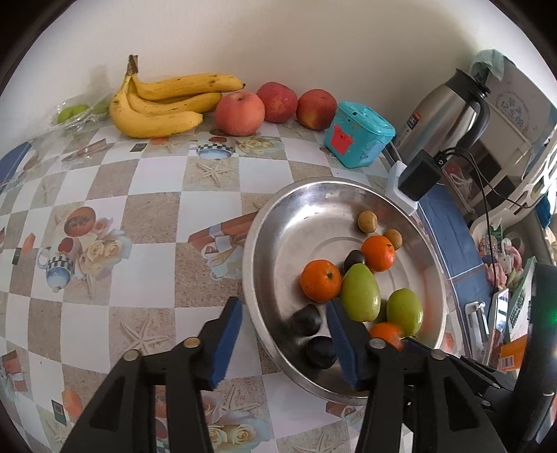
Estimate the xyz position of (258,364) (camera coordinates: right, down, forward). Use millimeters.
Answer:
(-19, 97, 155)

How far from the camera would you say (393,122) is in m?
0.432

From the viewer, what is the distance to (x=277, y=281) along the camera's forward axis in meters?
0.190

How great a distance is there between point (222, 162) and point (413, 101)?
1.632 ft

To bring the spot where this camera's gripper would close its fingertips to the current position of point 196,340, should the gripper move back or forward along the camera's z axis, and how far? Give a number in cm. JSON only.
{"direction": "back", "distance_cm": 5.4}

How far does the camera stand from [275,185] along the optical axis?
24.8 cm

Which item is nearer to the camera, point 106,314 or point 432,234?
point 106,314

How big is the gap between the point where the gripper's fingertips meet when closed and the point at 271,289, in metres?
0.051

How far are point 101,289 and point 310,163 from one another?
29.8 cm

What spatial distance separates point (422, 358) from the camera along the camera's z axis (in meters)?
0.069

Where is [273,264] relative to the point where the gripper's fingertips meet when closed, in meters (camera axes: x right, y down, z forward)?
(-0.008, -0.018, 0.064)

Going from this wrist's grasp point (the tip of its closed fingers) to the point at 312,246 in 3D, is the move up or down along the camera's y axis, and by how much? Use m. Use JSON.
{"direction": "up", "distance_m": 0.034}

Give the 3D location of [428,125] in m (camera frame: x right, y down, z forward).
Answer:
(0.284, -0.232, 0.296)

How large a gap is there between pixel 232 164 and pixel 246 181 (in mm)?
32

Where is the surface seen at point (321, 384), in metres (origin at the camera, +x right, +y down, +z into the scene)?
(0.028, 0.101, 0.130)

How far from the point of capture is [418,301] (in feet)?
0.594

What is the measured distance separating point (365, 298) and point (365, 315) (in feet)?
0.051

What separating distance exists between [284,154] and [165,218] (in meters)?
0.181

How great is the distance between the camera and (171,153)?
0.765ft

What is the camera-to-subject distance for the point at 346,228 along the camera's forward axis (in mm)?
246

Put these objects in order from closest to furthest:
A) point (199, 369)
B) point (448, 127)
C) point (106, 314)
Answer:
point (199, 369) → point (106, 314) → point (448, 127)

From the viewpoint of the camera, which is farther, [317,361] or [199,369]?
[317,361]

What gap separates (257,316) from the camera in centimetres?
14.2

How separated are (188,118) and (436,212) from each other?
17.94 inches

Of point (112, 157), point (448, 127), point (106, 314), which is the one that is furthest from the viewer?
point (448, 127)

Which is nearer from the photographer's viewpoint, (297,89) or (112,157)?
(112,157)

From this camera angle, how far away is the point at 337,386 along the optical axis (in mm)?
138
